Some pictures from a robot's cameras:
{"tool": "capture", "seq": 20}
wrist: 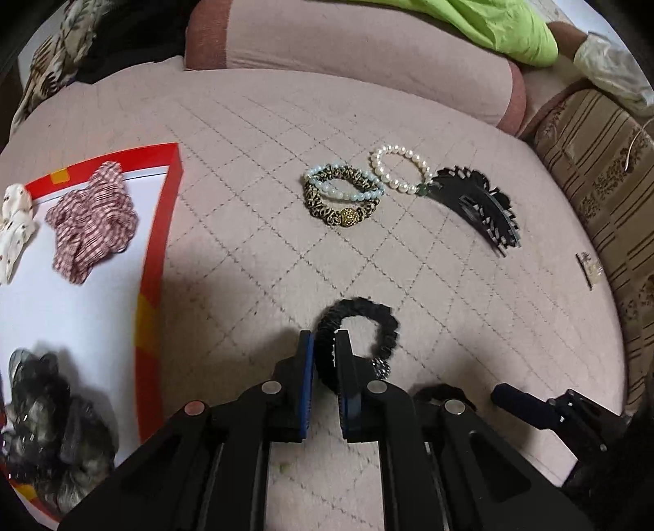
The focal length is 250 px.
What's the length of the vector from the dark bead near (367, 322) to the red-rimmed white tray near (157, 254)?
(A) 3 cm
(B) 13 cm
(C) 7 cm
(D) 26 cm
B
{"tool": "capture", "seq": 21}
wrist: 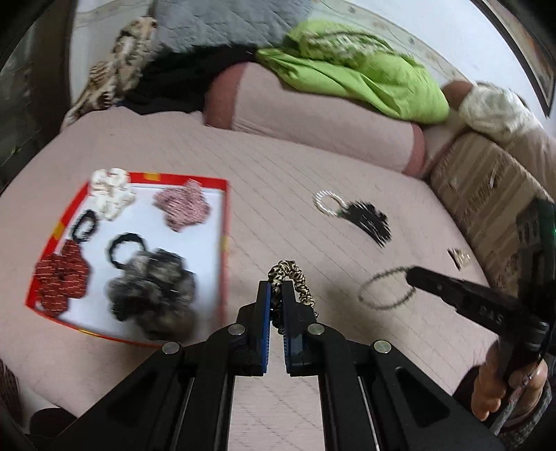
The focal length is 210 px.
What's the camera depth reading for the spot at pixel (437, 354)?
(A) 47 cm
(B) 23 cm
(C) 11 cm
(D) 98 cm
B
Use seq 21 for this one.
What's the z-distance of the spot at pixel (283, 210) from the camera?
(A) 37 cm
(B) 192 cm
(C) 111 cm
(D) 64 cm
A
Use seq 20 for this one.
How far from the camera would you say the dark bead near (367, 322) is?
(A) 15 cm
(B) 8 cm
A
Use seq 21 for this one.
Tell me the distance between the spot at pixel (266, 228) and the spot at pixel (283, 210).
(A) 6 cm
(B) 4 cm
A
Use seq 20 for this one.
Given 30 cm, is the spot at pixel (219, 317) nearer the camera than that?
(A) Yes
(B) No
A
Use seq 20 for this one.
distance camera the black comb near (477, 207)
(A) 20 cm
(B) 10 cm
A
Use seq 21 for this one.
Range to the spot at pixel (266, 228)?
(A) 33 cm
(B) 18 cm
A
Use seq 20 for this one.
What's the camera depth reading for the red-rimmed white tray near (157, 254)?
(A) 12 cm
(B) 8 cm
A
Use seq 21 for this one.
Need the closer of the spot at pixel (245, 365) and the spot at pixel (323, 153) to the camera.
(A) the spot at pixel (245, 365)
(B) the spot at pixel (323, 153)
A
